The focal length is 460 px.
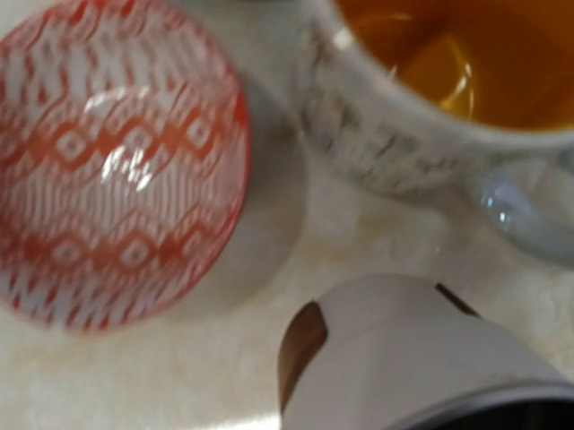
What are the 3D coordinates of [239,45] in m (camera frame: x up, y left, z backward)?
(0.079, 0.020, -0.204)

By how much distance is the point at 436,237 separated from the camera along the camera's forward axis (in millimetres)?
200

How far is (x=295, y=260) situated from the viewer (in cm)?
20.0

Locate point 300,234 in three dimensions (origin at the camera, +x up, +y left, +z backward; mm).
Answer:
(-8, -8, -200)

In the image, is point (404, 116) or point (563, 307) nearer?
point (404, 116)

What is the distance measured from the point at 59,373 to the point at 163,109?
0.134 m

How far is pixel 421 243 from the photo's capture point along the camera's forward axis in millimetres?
200

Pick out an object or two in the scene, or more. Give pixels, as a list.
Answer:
- small brown mug (404,354)

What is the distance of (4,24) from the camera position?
0.207m

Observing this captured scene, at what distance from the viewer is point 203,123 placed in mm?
182

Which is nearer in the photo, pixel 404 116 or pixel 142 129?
pixel 404 116

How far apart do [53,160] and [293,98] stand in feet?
0.362

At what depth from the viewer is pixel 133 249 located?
0.605ft

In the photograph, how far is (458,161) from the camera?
4.06 inches

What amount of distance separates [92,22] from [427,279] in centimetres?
17.5

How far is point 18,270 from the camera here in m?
0.158

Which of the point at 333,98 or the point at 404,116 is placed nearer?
the point at 404,116

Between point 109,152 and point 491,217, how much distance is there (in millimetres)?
174
